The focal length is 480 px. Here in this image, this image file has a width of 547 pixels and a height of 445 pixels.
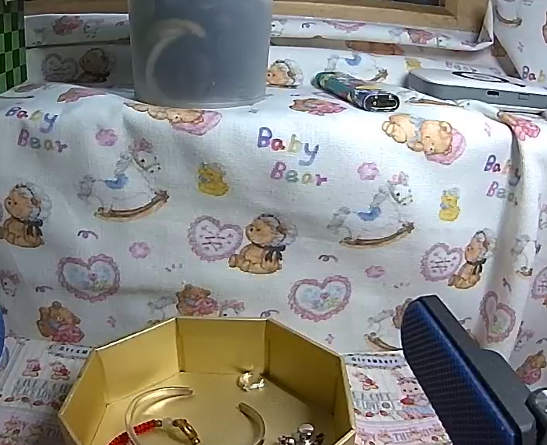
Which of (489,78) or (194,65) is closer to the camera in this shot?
(194,65)

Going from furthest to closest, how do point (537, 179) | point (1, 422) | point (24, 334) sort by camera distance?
point (24, 334) → point (537, 179) → point (1, 422)

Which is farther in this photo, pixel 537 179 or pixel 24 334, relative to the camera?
pixel 24 334

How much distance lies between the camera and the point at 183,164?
0.230 m

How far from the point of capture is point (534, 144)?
0.792 ft

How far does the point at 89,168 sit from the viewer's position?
8.92 inches

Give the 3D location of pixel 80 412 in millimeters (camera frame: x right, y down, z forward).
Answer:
(-82, 87, 188)

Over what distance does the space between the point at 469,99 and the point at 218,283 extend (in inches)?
7.38

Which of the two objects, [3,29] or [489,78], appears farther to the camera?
[489,78]

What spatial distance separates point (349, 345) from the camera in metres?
0.291

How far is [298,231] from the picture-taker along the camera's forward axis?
0.828ft

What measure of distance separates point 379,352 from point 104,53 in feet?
0.900

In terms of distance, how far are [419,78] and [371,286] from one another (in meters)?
0.136

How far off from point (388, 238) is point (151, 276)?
0.130 meters

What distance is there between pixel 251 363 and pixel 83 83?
8.31 inches

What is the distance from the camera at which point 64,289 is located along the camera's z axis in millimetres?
252

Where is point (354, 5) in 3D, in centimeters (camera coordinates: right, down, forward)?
(7.0, -17.3, 35.8)

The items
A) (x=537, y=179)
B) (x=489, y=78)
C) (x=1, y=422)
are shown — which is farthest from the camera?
(x=489, y=78)

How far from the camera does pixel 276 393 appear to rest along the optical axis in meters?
0.243

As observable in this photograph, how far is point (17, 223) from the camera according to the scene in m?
0.232

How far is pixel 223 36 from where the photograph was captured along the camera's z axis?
22.6cm

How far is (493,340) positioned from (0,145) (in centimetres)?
30.9

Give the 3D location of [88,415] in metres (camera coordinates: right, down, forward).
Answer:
(-0.081, 0.091, 0.195)
